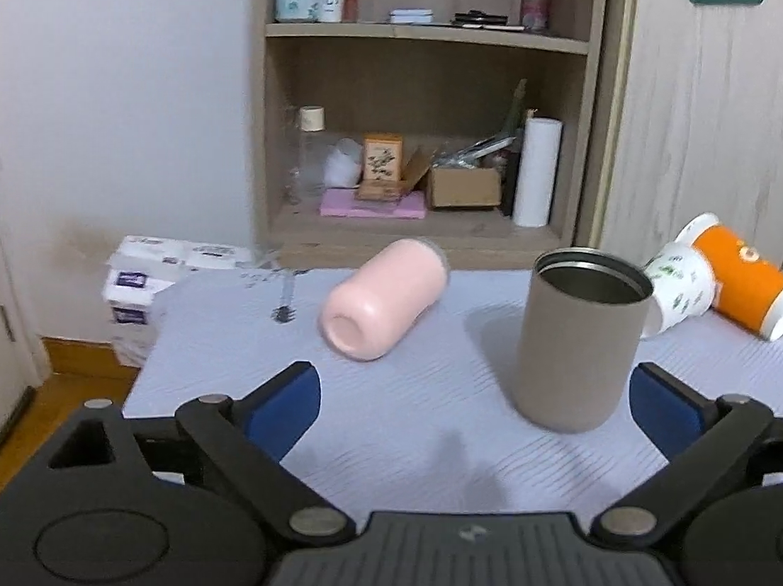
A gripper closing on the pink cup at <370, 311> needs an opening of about 6 centimeters.
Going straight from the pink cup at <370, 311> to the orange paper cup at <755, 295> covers 35 centimeters.
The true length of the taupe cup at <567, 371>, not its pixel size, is 12 centimeters.
